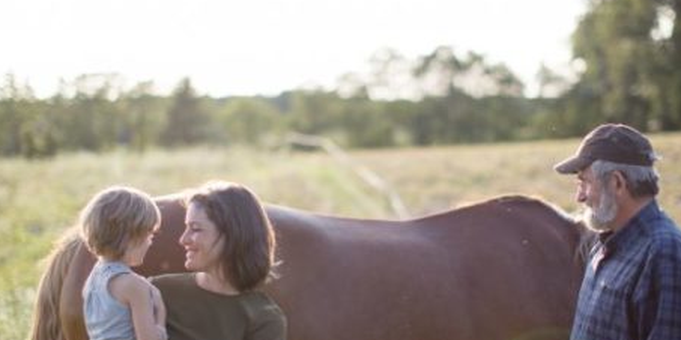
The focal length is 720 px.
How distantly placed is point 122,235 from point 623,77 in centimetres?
4146

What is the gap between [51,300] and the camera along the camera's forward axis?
361 cm

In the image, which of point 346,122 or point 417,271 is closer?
point 417,271

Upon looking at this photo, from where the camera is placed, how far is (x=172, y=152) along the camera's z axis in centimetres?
2748

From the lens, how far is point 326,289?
148 inches

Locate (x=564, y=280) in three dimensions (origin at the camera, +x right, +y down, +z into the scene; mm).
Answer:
(1305, 644, 4157)

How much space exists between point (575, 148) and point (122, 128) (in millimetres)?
17817

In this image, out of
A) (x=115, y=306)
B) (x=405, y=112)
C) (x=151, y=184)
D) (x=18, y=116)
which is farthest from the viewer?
(x=405, y=112)

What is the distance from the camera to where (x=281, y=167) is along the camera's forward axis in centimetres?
2288

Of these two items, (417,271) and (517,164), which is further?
(517,164)

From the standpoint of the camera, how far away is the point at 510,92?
72031 mm

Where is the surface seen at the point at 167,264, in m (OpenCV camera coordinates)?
(-0.86, 0.47, 3.65)

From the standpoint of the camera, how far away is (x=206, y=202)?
8.96 feet

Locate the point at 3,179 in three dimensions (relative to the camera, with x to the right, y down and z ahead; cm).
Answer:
(-747, 22, 1638)

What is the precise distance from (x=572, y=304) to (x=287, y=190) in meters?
12.3

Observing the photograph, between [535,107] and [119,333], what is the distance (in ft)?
196

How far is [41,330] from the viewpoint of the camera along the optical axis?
3598 millimetres

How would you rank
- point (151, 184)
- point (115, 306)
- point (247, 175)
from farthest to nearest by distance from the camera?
point (247, 175), point (151, 184), point (115, 306)

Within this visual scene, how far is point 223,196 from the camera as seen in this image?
273cm

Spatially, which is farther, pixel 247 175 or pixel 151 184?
pixel 247 175

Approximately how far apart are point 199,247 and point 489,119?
63.1m

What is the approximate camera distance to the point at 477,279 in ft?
13.5

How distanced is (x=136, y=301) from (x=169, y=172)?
17920 mm
